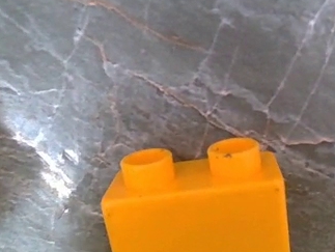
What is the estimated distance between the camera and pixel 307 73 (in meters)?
0.07

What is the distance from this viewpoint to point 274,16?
0.07 meters

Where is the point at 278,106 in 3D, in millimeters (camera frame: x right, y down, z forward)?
(22, -4, 77)

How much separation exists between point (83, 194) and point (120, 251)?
1.9 cm

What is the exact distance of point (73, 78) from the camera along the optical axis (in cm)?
8.0

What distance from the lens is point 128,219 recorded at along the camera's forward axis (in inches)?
2.78

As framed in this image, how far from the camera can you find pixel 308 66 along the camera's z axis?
74 millimetres

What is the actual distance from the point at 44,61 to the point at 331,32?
5.4cm

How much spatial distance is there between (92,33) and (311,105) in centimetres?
4.3

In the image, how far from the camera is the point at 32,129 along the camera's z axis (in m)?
0.08

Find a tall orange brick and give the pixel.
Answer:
(198, 247)

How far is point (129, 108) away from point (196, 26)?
0.02 metres

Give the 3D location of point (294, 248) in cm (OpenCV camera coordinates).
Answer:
(2.8, 2.7, 8.5)

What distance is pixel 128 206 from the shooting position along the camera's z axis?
0.07 metres

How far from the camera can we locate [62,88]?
0.08 m
